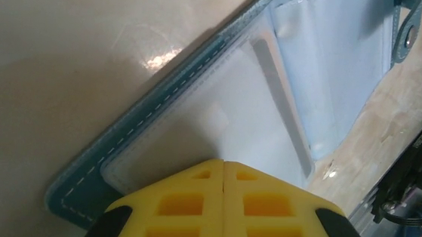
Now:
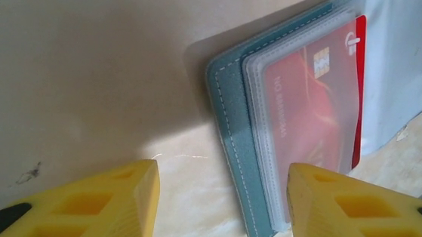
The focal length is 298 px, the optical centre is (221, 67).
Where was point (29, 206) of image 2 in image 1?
on the gripper
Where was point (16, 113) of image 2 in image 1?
out of view
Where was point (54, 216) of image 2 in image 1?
on the gripper
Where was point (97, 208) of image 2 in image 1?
on the gripper
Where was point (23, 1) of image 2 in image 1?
out of view
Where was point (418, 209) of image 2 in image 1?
on the gripper
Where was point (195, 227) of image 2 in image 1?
out of view
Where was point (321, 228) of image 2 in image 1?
on the gripper
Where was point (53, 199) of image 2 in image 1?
on the gripper
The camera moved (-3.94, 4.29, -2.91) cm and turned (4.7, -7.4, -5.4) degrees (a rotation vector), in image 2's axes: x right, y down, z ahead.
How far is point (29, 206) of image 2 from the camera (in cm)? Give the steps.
In image 1: it moves with the camera, so can't triangulate
Depth by eye: about 6.3 cm
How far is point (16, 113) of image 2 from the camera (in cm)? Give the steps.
In image 1: out of view, so can't triangulate
Depth by eye: about 7.3 cm
